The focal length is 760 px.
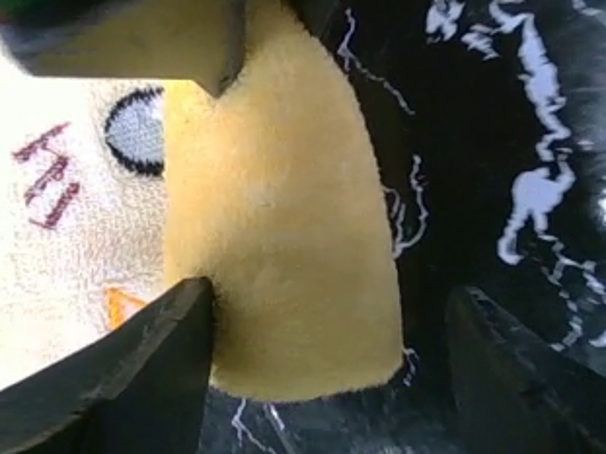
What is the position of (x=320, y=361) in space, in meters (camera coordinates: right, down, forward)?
(0.003, 0.025, 0.141)

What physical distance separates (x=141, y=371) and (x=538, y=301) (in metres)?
0.092

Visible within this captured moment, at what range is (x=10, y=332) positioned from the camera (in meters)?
0.190

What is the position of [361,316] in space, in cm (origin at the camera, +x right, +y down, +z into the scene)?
(1.1, 1.6, 13.9)

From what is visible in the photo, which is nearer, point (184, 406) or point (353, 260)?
point (184, 406)

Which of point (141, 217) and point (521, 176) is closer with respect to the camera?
point (521, 176)

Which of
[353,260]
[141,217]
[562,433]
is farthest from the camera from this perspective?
[141,217]

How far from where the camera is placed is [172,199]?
5.94 inches

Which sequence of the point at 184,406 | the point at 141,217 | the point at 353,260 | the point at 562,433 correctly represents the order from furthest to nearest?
the point at 141,217 → the point at 353,260 → the point at 184,406 → the point at 562,433

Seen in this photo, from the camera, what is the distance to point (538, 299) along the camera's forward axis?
0.517ft

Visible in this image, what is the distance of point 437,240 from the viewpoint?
161mm

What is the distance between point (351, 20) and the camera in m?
0.158

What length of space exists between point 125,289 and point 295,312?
0.189 ft

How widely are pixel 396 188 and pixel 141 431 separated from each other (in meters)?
0.086

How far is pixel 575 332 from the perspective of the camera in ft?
0.515

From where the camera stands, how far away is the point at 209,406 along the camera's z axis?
18.0 centimetres

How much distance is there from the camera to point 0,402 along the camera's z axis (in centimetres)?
9.1

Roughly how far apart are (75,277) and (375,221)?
0.270ft

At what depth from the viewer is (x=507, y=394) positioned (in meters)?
0.094

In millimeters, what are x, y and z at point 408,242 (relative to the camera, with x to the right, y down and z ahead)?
(23, 3, 162)

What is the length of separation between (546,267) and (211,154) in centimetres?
7.3

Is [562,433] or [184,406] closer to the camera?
[562,433]

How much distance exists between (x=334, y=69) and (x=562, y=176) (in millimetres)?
54
